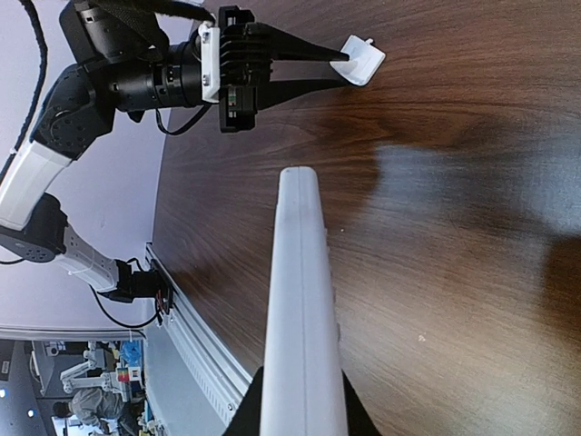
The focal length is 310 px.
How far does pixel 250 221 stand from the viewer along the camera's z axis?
0.354m

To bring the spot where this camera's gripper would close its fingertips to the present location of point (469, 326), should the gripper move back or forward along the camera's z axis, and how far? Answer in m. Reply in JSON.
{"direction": "forward", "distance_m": 0.059}

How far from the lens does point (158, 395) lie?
0.723 meters

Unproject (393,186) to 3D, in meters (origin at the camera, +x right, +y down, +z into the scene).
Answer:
(0.068, -0.020, 0.203)

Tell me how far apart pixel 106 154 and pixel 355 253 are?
74.9 centimetres

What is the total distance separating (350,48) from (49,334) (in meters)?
0.997

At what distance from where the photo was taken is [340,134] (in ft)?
0.810

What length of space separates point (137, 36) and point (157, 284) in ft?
1.874

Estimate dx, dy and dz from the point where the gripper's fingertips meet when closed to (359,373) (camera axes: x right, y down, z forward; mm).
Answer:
(47, 66, 119)

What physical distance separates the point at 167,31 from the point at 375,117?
0.838 m

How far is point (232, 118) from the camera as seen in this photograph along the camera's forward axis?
0.735 ft

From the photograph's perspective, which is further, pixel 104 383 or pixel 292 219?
pixel 104 383

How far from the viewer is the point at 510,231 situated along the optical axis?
0.138 metres

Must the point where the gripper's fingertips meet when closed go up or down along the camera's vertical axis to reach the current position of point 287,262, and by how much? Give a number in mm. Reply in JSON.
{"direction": "up", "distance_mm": 42}

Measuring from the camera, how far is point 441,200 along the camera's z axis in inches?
6.85

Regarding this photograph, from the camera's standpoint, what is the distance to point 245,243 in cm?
35.7

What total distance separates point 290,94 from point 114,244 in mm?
749

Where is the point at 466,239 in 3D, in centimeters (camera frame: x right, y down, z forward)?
(9.9, 1.3, 15.9)

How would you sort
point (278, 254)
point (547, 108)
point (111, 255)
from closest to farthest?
1. point (278, 254)
2. point (547, 108)
3. point (111, 255)

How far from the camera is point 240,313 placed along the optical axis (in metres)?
0.359

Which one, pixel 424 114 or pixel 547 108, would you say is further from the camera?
pixel 424 114

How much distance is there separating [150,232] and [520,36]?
0.888 meters

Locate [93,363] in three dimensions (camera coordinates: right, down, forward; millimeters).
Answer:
(-942, 693, 1118)

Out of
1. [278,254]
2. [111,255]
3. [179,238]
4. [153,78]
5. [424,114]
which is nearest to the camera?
[278,254]

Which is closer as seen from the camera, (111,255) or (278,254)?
(278,254)

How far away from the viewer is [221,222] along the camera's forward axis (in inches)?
16.47

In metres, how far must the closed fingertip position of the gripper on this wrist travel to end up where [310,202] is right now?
0.062
